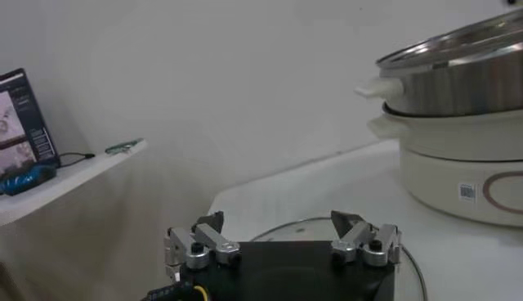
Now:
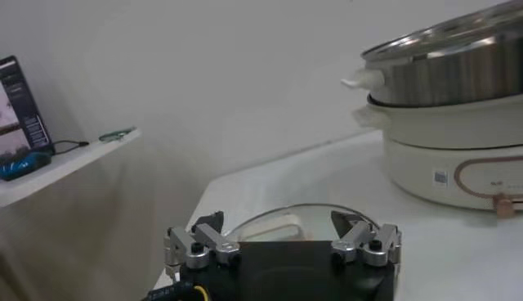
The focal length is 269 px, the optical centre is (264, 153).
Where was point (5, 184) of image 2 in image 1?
[9, 199]
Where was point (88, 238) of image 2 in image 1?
[93, 251]
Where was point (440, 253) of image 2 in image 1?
[471, 275]
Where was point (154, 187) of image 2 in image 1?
[160, 199]
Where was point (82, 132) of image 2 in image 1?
[88, 144]
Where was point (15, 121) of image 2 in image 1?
[22, 133]
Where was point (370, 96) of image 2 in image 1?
[386, 105]
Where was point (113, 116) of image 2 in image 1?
[119, 127]
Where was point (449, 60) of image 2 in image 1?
[473, 67]
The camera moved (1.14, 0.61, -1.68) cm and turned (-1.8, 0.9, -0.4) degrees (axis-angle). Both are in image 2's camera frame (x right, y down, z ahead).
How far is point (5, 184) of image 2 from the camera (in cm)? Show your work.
In image 1: (9, 199)
Lens distortion: small
With the camera's turn undone = (9, 199) rotated by (1.8, -0.9, 0.4) degrees = (2, 189)
Parallax in y = 189 - 184 = 5 px, too small to triangulate
Depth ≈ 42.6 cm
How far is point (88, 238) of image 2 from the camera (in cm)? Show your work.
In image 1: (93, 251)
Lens distortion: small
With the camera's turn undone = (93, 251) rotated by (1.8, -0.9, 0.4) degrees = (88, 241)
Parallax in y = 241 - 238 = 3 px, too small to triangulate
Depth ≈ 90.5 cm
